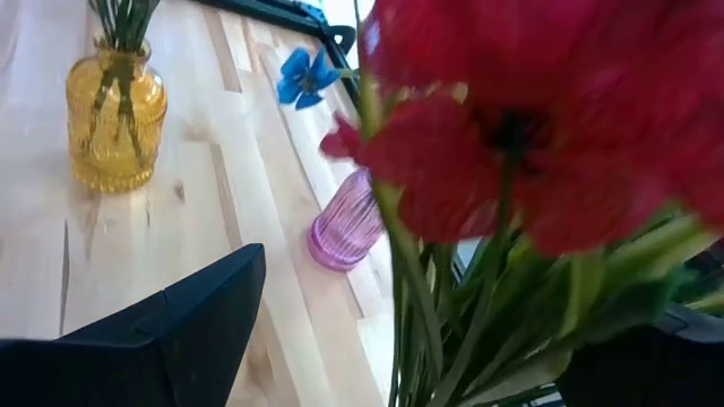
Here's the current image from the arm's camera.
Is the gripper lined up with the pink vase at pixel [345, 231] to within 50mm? No.
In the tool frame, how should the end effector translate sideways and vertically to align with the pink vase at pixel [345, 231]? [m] left by 0.024 and down by 0.092
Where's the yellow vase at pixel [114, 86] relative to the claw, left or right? left
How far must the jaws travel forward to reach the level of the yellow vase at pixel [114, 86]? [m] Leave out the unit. 0.174
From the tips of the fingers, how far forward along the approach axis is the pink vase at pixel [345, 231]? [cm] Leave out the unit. 21.7
